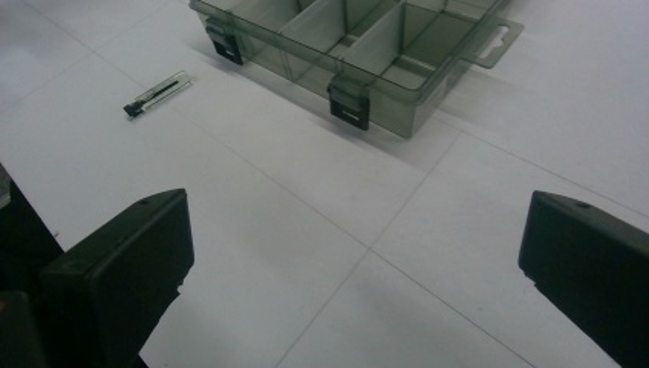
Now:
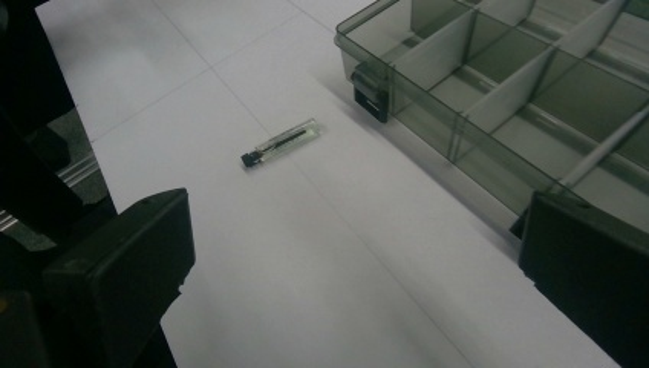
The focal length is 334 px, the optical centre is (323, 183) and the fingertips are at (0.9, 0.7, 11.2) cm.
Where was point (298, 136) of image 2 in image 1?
[172, 86]
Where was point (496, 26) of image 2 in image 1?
out of view
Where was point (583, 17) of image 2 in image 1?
out of view
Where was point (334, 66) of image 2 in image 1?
[201, 33]
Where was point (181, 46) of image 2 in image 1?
[63, 39]
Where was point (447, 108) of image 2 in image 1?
[269, 31]
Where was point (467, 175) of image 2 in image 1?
[304, 88]
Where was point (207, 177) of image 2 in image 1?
[96, 132]
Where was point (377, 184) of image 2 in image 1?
[239, 109]
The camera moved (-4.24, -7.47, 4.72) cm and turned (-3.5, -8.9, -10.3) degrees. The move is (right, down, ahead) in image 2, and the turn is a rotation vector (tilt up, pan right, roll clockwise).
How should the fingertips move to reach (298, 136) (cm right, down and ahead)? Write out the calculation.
Match in image 1: (172, 86)
Lens distortion: small
Corrected for the turn = (172, 86) rotated by (3.5, 8.9, 10.3) degrees = (249, 49)
Disparity in y = 49 − 136 = -87 px
Pixels from centre = 49 − 183 = -134 px
Depth = (focal length × move down − pixels from centre × move ahead) ÷ disparity = (334 × (-7.47) − (-134) × 4.72) ÷ (-87) = (-2494.98 − (-632.48)) ÷ (-87) = -1862.5 ÷ (-87) = 21.4 cm
Right of the camera = (x − centre x) × depth ÷ focal length = (298 − 323) × 21.4 ÷ 334 = -1.6 cm
Down from the camera = (y − centre y) × depth ÷ focal length = (136 − 183) × 21.4 ÷ 334 = -3.0 cm
From the fingertips = (right, down, depth) − fingertips = (-1.6, -3.0, 21.4) − (0.9, 0.7, 11.2) = (-2.5, -3.7, 10.2) cm
Is that point where the fingertips would close? no
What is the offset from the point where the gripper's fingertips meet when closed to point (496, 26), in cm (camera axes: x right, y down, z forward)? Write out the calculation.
Match in image 1: out of view, so can't triangulate
Estimated depth ≈ 18.0 cm
Right of the camera = (x − centre x) × depth ÷ focal length = (496 − 323) × 18.0 ÷ 334 = 9.3 cm
Down from the camera = (y − centre y) × depth ÷ focal length = (26 − 183) × 18.0 ÷ 334 = -8.5 cm
From the fingertips = (right, down, depth) − fingertips = (9.3, -8.5, 18.0) − (0.9, 0.7, 11.2) = (8.4, -9.2, 6.8) cm
Is that point where the fingertips would close? no
